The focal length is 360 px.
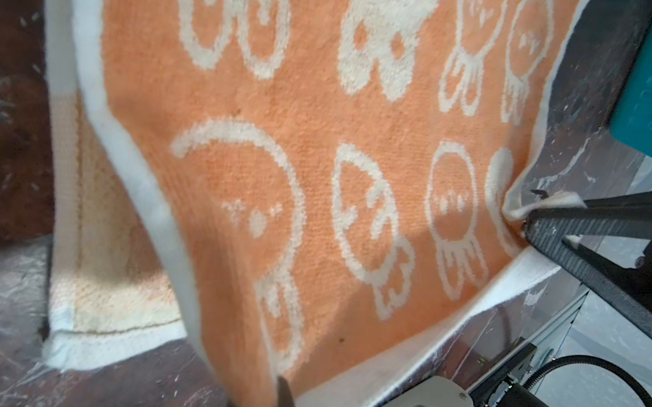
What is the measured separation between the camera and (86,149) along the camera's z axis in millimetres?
83

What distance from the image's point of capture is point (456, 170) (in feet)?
0.643

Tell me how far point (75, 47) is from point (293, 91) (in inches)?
2.44

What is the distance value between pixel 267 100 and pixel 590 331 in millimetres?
823

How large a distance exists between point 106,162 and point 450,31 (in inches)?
5.59

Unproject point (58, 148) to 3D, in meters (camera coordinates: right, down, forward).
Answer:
(-0.067, -0.013, 0.080)

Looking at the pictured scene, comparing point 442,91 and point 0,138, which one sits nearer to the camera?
point 0,138

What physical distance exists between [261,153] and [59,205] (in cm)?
5.9

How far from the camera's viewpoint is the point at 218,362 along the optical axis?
83 millimetres

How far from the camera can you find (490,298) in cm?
20.1

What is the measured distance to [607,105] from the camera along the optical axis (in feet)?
1.216

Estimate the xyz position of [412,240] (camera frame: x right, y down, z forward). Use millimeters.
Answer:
(37, 15, 173)

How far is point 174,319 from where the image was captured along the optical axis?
121 millimetres

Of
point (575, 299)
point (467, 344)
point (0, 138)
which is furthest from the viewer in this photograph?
point (575, 299)

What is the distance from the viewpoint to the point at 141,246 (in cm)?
10.1

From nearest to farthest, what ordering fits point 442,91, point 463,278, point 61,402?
point 61,402, point 442,91, point 463,278

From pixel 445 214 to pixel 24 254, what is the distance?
17.6 cm

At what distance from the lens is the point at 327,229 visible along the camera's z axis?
13.9 cm

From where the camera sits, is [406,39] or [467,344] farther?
[467,344]

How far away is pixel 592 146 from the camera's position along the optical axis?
39.0 centimetres

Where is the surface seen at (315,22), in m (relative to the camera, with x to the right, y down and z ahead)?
(-0.004, -0.052, 0.111)

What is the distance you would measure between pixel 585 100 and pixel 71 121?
1.208 ft
